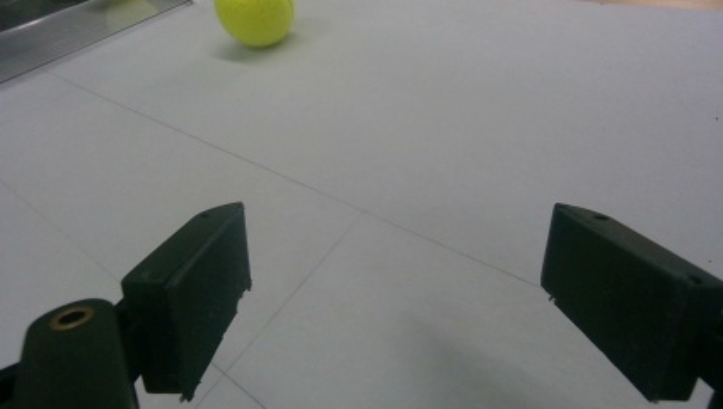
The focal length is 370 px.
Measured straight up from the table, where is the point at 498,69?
0 centimeters.

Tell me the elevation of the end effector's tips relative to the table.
5 centimeters.

